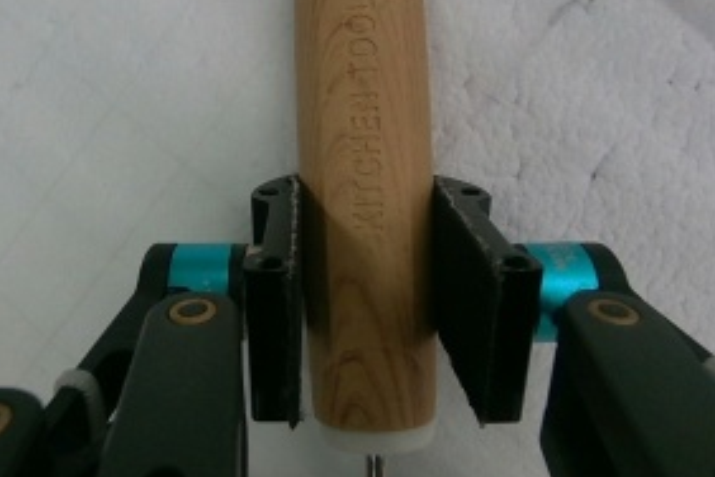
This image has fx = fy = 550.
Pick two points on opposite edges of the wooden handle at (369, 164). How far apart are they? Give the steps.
Real size ≈ 2.0 cm
Edges: (300, 167), (429, 163)
Apparent size = √((429 − 300)² + (167 − 163)²) = 129 px
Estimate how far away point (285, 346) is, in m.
0.070
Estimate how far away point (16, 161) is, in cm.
11.9
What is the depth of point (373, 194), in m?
0.084
